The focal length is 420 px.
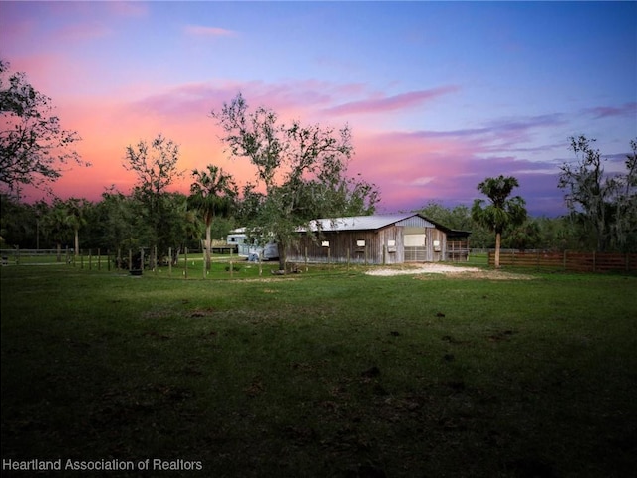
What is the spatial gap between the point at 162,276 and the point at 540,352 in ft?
79.0

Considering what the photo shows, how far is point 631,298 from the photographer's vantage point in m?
16.9

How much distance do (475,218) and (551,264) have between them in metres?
7.25

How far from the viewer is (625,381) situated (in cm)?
710

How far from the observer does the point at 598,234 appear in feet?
125

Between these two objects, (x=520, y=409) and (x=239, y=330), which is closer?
(x=520, y=409)

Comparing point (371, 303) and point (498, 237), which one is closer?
point (371, 303)

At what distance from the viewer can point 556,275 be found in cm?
2835

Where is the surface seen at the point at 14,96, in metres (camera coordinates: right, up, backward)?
(-14.76, 6.92, -20.18)

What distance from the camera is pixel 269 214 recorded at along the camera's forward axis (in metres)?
31.6

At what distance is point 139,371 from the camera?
293 inches

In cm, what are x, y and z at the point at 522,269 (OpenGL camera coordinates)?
(1659, -251, -3383)

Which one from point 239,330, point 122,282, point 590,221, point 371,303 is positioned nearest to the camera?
point 239,330

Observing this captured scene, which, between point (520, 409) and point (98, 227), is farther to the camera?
point (98, 227)

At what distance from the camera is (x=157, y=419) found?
554 centimetres

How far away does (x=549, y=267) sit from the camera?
3471 centimetres

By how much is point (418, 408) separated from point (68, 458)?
445 cm

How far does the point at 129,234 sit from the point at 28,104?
16320 millimetres

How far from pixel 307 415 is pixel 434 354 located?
153 inches

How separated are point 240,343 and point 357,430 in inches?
186

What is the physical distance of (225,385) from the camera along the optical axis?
22.4 ft

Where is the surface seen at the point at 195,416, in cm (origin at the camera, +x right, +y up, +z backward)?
(-166, -241, -564)

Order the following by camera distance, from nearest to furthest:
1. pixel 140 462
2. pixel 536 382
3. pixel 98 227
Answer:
1. pixel 140 462
2. pixel 536 382
3. pixel 98 227
